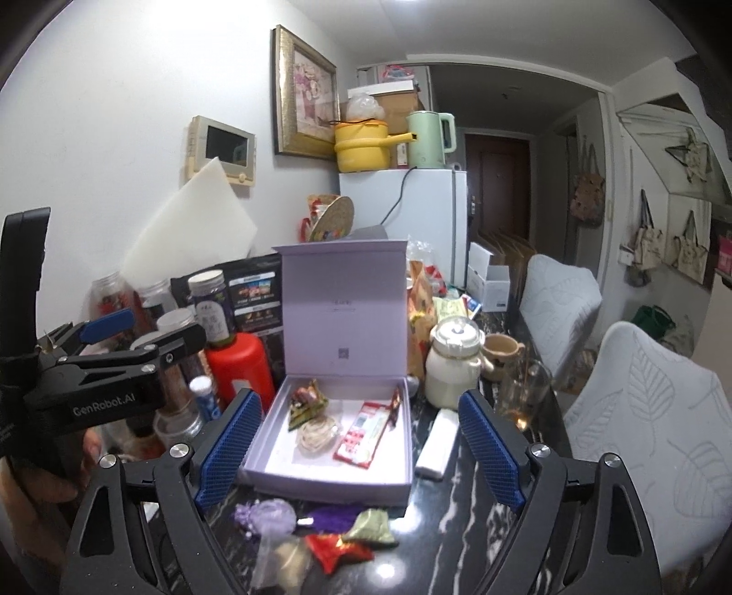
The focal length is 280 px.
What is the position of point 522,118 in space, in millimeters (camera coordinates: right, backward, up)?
(1760, -2135, 2096)

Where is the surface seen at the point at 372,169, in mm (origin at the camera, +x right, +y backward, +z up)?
(47, -1003, 558)

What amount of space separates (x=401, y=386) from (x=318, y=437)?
17.3 cm

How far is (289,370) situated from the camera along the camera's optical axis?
1.663 feet

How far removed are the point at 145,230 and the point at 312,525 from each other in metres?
0.558

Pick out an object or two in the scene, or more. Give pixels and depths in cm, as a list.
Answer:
- open lilac cardboard box (348,440): 41.7 cm

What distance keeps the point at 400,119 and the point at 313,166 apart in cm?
44.6

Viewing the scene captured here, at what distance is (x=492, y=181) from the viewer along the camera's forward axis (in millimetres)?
3203

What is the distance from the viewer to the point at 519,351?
20.37 inches

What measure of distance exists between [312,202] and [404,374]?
25.82 inches

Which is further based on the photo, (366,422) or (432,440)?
(366,422)

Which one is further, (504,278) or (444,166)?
(444,166)

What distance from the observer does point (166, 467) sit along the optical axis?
61 mm

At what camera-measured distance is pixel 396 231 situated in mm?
1076

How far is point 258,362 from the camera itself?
1.401 ft

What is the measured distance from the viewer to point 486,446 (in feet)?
0.286

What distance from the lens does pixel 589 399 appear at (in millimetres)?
372
